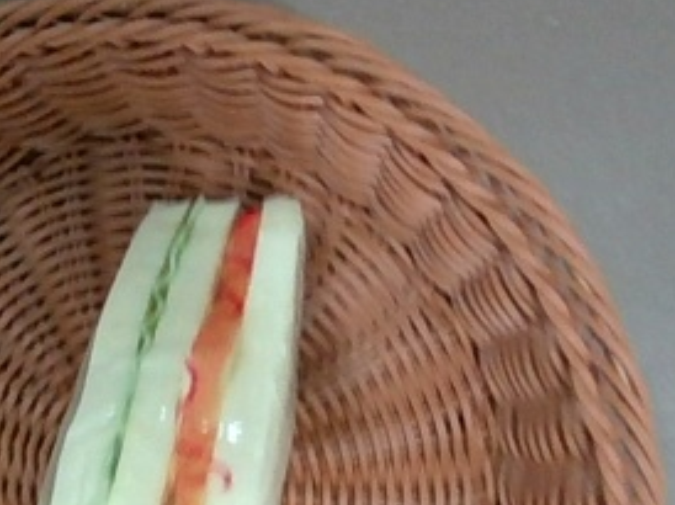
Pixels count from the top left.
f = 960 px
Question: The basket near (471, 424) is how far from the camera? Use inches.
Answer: 11.5in

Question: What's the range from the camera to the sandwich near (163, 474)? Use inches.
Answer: 8.4in

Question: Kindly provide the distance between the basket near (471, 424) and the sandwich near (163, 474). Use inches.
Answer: 4.4in

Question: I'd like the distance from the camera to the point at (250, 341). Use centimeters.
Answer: 23.7cm

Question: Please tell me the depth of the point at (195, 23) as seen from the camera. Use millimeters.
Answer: 245mm

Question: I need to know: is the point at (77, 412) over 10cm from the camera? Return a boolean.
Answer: true

